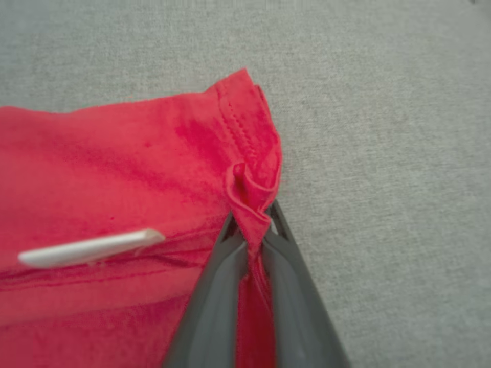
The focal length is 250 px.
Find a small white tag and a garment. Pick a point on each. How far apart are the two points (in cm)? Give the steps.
Small white tag: pixel (80, 252), depth ≈ 9.2 cm
Garment: pixel (42, 179), depth ≈ 10.1 cm
Gap across the image ≈ 3.5 cm
Depth gap = 10.1 - 9.2 = 0.9 cm
Straight-line distance = √(gap across the image² + depth gap²) = √(3.5² + 0.9²) = 3.6 cm
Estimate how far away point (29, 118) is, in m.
0.110
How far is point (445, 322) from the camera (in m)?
0.100
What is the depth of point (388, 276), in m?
0.105
